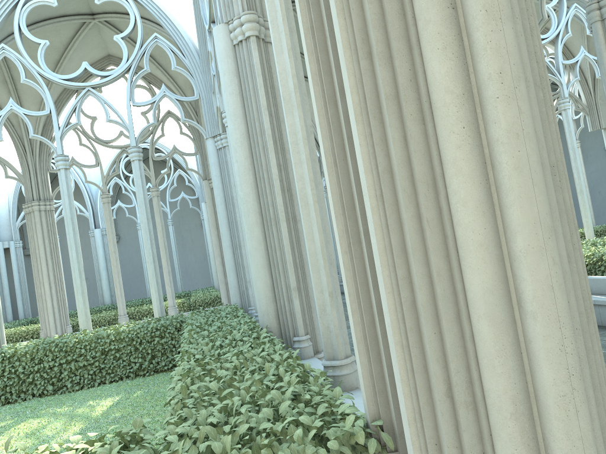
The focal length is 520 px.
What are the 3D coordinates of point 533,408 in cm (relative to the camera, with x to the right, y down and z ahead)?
(63, 49, 143)

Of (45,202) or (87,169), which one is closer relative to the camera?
(45,202)

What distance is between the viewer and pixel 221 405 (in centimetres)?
251

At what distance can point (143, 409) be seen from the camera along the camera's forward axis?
20.4 ft

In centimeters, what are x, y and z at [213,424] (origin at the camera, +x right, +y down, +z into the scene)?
(-46, 102, 269)

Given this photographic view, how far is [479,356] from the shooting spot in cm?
147

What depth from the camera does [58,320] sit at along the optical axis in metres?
13.3

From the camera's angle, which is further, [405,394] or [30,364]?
[30,364]

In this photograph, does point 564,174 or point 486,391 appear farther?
point 564,174

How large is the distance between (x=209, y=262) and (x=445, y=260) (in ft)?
69.6

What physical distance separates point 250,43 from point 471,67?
4153 mm

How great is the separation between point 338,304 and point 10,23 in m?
9.69

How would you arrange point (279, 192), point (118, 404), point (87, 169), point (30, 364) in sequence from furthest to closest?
point (87, 169)
point (30, 364)
point (118, 404)
point (279, 192)

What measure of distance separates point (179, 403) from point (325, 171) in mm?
1551

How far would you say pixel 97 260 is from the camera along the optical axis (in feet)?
71.1

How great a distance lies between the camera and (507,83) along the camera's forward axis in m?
1.40

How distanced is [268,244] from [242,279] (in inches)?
179

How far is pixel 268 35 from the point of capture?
544cm

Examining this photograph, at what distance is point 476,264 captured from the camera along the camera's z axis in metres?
1.45

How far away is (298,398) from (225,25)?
13.3 feet

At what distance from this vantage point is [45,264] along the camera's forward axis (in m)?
13.3

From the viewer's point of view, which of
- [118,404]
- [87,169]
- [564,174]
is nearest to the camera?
[564,174]

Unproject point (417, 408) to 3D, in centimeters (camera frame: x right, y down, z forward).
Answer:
(34, 54, 156)
